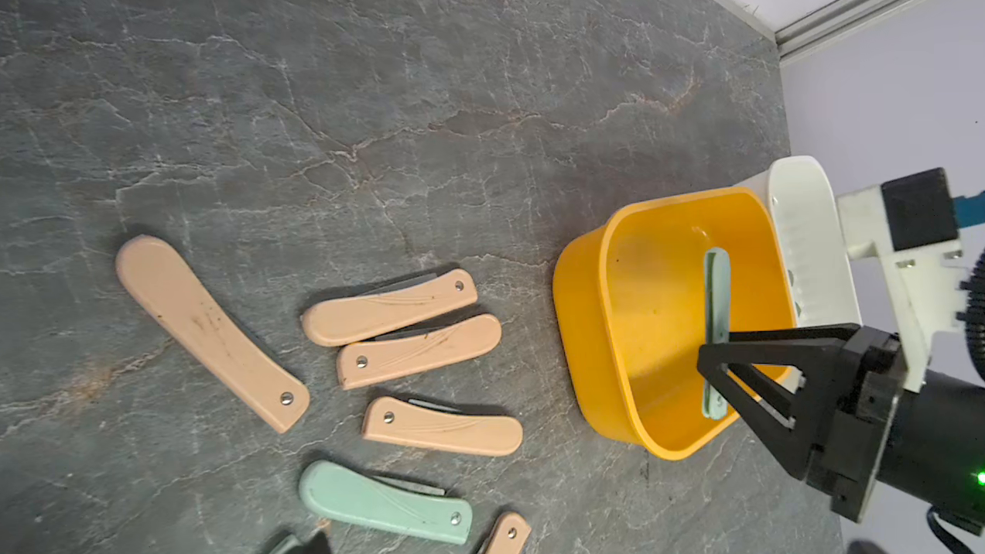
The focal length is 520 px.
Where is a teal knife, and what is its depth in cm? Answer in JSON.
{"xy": [384, 504], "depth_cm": 27.1}
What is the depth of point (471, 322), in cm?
31.9
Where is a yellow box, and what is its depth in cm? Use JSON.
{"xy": [627, 278], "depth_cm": 43.5}
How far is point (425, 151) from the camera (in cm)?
32.7
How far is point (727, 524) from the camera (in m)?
0.483
